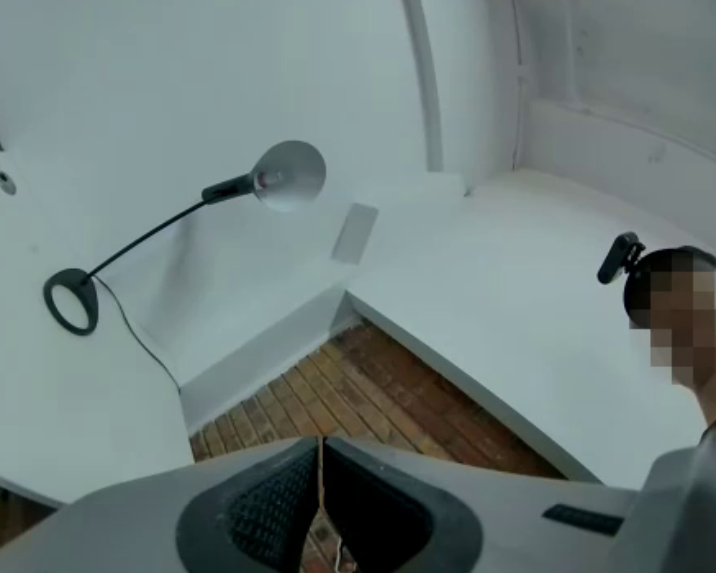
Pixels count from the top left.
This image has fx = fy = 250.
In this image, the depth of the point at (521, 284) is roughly 0.726 metres.
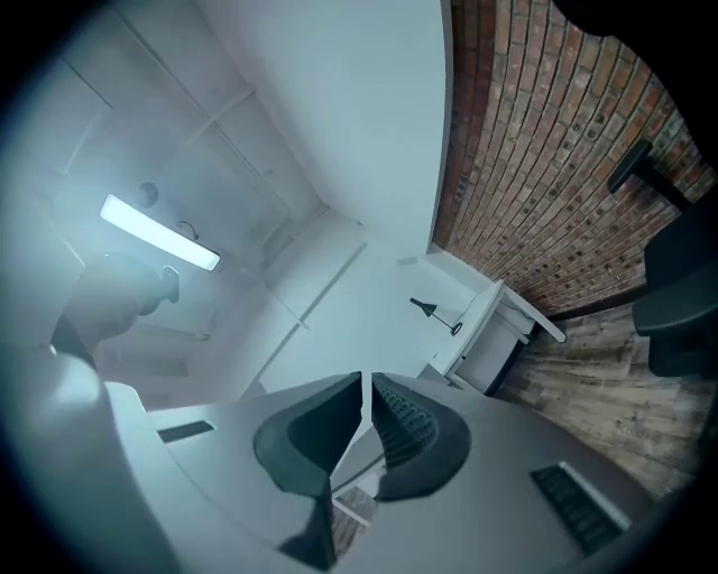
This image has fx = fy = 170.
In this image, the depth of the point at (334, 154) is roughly 1.085 metres.
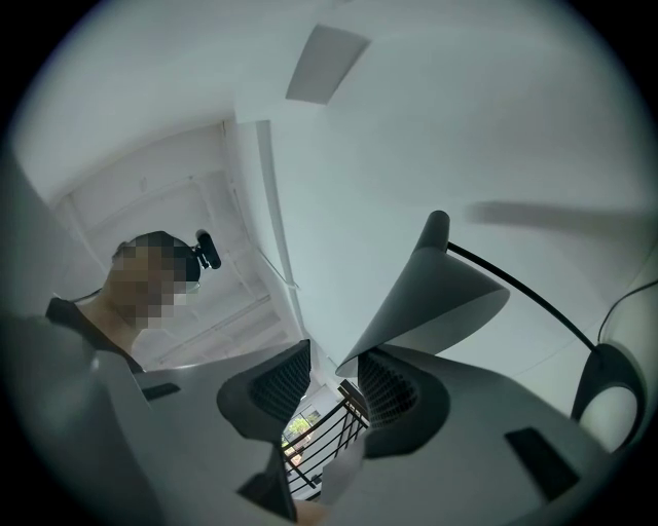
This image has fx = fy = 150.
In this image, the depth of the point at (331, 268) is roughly 0.731 metres.
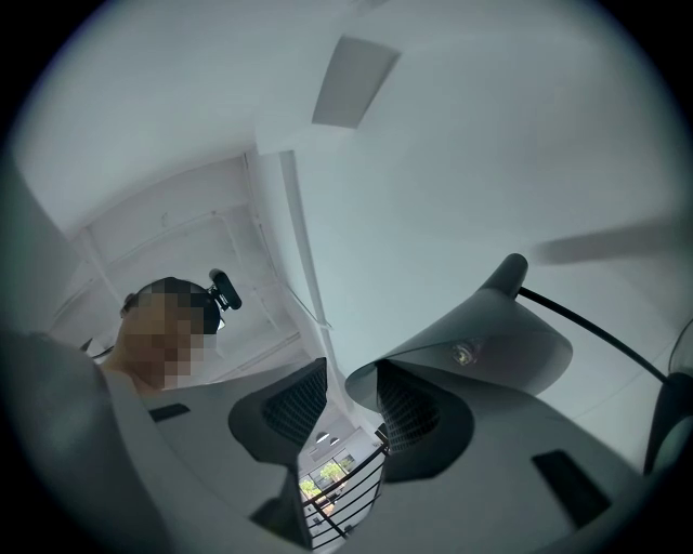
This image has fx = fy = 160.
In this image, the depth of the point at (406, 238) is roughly 0.393 metres.
